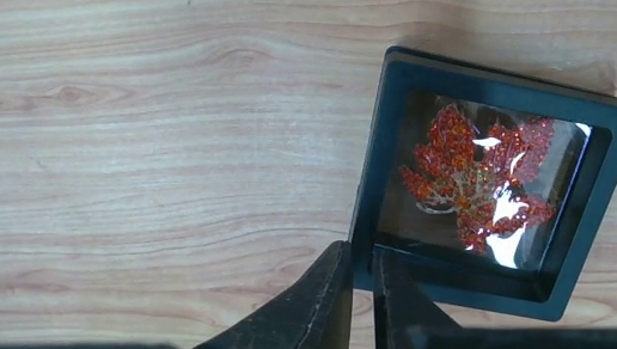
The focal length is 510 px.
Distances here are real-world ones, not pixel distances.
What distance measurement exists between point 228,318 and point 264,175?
63 mm

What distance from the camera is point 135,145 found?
19.0 cm

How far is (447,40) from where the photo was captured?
149mm

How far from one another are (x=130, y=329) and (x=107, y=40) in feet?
0.38

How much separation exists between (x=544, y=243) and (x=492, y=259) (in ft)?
0.06

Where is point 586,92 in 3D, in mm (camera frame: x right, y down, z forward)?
(80, -24, 139)

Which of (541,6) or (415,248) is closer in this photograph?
(541,6)

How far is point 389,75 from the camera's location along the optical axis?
0.14 m

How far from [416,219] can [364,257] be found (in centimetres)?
2.0

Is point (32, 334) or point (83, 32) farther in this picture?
point (32, 334)

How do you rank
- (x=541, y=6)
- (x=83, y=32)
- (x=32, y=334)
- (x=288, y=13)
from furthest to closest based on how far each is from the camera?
1. (x=32, y=334)
2. (x=83, y=32)
3. (x=288, y=13)
4. (x=541, y=6)

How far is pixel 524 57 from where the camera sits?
14.5 centimetres

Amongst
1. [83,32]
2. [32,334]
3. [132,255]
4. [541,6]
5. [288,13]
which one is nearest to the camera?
[541,6]

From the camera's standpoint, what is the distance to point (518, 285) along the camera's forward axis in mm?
154

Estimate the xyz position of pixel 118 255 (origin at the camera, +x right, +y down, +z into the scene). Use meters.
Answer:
(-0.072, 0.031, 0.208)

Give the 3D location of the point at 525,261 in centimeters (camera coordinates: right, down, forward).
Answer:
(6.8, 2.7, 15.3)

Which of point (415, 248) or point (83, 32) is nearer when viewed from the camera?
point (415, 248)

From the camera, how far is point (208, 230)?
19.3cm

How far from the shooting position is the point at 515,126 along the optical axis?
0.14m

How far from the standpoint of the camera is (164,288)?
208 millimetres

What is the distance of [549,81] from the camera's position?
0.14m

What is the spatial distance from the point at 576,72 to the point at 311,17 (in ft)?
0.27

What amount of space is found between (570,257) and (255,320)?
0.10 meters
